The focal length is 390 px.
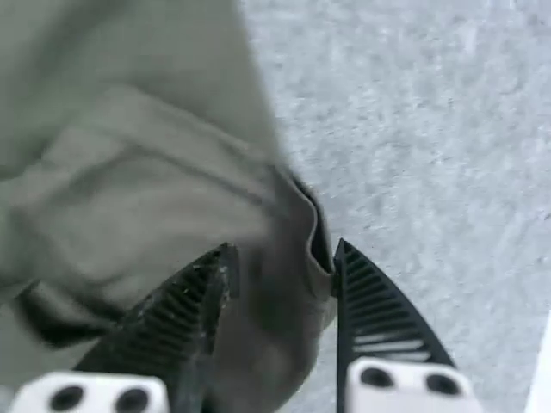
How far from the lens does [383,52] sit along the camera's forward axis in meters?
0.169

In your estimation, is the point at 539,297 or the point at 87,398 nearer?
the point at 87,398

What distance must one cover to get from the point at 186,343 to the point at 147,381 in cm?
1.4

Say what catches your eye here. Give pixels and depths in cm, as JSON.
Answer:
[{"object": "olive shirt", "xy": [128, 172], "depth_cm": 13.7}]

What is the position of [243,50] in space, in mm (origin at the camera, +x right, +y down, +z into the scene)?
(-10, -55, 141)

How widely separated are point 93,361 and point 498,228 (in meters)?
0.246

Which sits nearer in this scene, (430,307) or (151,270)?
(151,270)

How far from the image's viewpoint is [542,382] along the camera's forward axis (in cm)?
35.6

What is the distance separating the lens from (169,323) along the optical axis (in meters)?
0.092

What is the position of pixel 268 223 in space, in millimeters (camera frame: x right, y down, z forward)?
(-1, 9, 159)

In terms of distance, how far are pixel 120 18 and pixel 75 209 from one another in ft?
0.212

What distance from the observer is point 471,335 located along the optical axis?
0.940ft

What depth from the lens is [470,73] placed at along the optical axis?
19.0 centimetres

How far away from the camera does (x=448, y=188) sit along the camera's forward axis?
0.217m

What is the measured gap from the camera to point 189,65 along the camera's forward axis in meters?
0.132

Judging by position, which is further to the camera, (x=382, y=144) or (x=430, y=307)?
(x=430, y=307)

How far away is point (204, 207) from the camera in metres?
0.150
